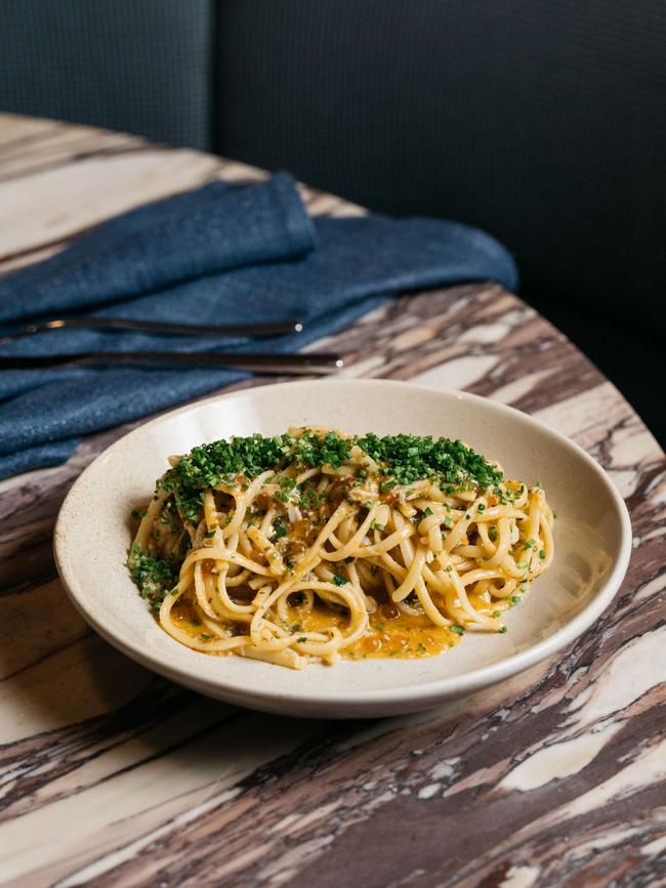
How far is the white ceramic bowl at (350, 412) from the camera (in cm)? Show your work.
Endpoints: (53, 545), (633, 545)
Real size ≈ 26.0 cm
Size in pixels = 633 - 53 = 580 px
Focal length ≈ 1390 px
Distance from the camera = focal length × real size / size in pixels = 1390 × 26.0 / 580 = 62.3 cm
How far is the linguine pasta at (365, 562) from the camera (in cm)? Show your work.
Endpoints: (127, 554), (553, 554)
Real size ≈ 19.0 cm
Size in pixels = 553 - 127 = 426 px
Distance from the camera = focal length × real size / size in pixels = 1390 × 19.0 / 426 = 62.0 cm
